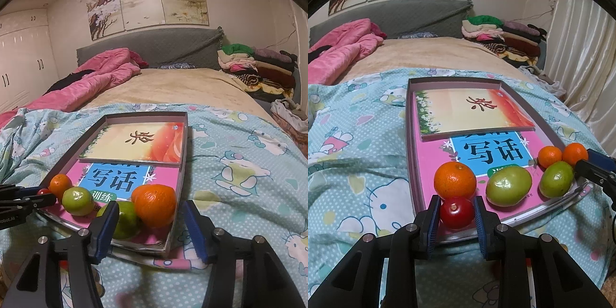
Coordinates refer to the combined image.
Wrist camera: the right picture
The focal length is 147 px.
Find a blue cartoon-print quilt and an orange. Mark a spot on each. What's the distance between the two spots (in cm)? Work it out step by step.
Blue cartoon-print quilt: at (343, 165), depth ~ 13.8 cm
Orange: at (454, 180), depth ~ 12.6 cm
Difference across the image ~ 13.9 cm
Depth difference = 13.8 - 12.6 = 1.2 cm
Distance = sqrt(difference across the image**2 + depth difference**2) = sqrt(13.9**2 + 1.2**2) = 14.0 cm
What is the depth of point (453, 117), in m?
0.218
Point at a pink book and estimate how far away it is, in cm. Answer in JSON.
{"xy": [426, 175], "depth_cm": 16.3}
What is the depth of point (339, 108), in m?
0.211
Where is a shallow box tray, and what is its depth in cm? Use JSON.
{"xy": [526, 105], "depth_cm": 26.1}
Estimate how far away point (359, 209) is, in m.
0.128
